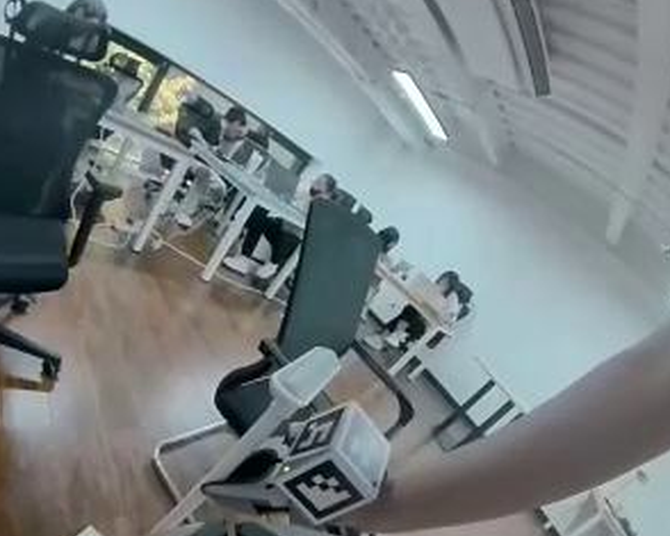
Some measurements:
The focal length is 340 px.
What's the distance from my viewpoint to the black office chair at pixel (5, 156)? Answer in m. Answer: 0.737 meters from the camera.
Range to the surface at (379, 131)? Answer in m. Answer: The camera is 5.707 meters from the surface at (379, 131).
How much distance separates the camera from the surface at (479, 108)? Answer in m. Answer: About 3.877 meters from the camera.
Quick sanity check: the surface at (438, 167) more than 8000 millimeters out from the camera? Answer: no
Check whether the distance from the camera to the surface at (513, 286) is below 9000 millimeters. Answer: yes
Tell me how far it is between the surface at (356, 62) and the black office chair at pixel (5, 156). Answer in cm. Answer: Approximately 400.4 centimeters.
